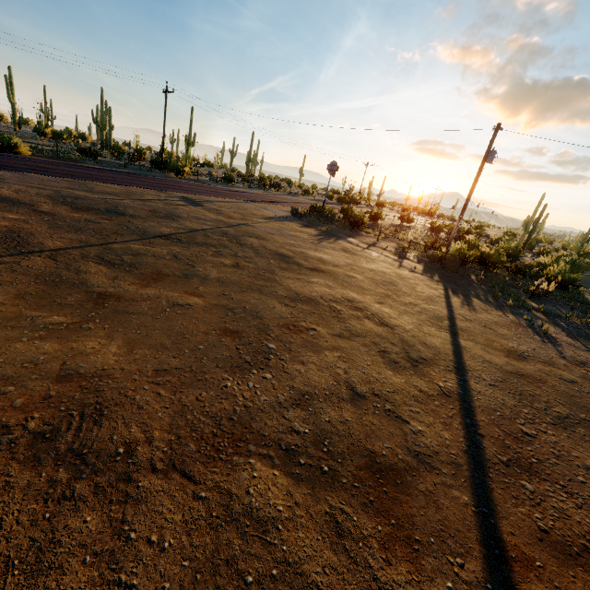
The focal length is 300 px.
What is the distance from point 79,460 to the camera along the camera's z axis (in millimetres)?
3176

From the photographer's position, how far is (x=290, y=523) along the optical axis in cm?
307

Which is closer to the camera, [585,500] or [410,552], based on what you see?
[410,552]

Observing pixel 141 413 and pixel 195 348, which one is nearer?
pixel 141 413

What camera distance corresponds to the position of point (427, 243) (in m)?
22.6

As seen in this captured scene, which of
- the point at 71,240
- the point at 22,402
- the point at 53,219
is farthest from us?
the point at 53,219

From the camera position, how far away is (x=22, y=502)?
271cm

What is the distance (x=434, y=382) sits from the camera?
6.16m

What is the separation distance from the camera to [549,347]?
971 centimetres

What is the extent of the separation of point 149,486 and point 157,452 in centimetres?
40

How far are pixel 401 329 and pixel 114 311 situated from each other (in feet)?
23.1

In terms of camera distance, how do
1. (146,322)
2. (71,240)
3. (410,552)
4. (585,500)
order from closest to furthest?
1. (410,552)
2. (585,500)
3. (146,322)
4. (71,240)

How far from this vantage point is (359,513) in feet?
11.0

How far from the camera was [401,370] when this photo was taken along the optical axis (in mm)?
6363

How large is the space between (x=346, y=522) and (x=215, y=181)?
124ft

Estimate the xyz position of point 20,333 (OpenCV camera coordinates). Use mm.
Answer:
(-4500, 628, 4840)

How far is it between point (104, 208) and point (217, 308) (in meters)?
9.48

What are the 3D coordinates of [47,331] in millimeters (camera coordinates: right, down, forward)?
(-4218, 621, 5027)

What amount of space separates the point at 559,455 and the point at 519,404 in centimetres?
129

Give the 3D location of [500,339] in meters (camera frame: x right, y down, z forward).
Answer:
(6.46, 1.41, 9.29)

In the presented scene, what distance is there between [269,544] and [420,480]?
2.20 meters

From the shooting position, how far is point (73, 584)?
2.29 metres

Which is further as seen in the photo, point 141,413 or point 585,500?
point 585,500
